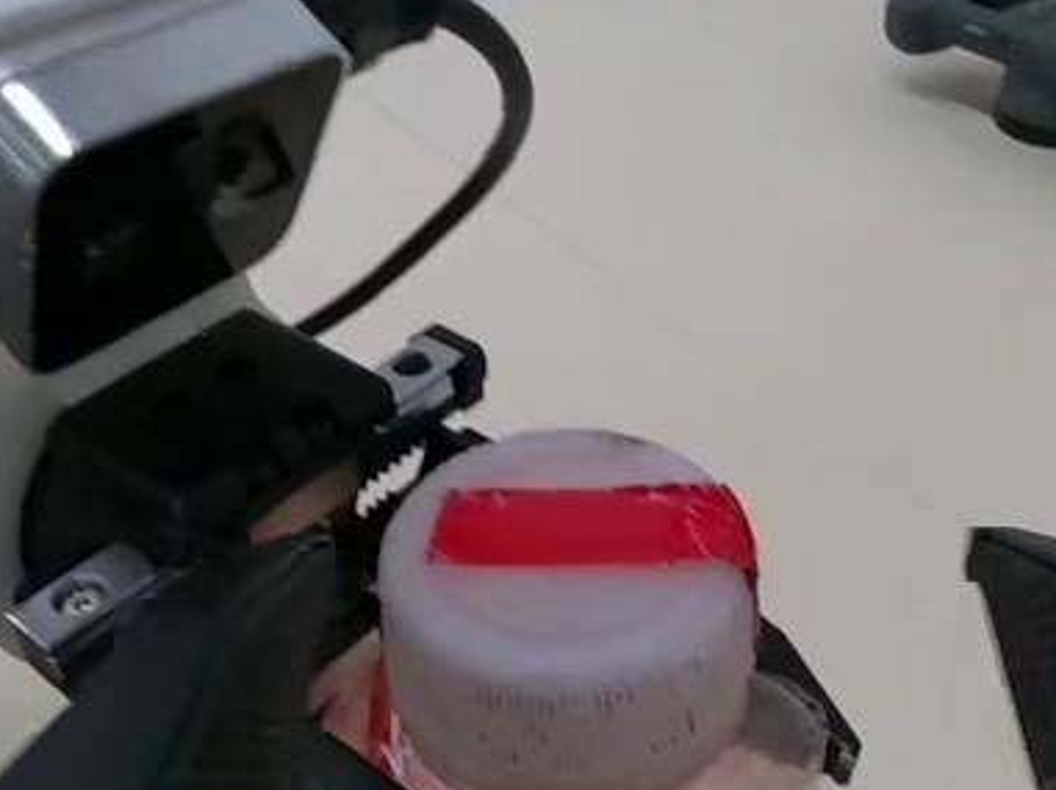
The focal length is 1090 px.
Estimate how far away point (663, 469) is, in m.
0.121
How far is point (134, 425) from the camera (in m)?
0.149
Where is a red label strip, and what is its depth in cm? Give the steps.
Pixel: (641, 522)
Endpoints: (440, 516), (750, 531)
Apparent size = √((750 - 440)² + (531 - 516)²) = 310 px
Actual size ≈ 3.3 cm
Depth = focal length × actual size / apparent size = 1090 × 3.3 / 310 = 11.6 cm
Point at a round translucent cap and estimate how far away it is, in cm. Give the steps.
Pixel: (561, 694)
Endpoints: (383, 625), (755, 625)
Apparent size = 755 - 383 = 372 px
Actual size ≈ 3.8 cm
Depth = focal length × actual size / apparent size = 1090 × 3.8 / 372 = 11.1 cm
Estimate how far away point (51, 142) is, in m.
0.103
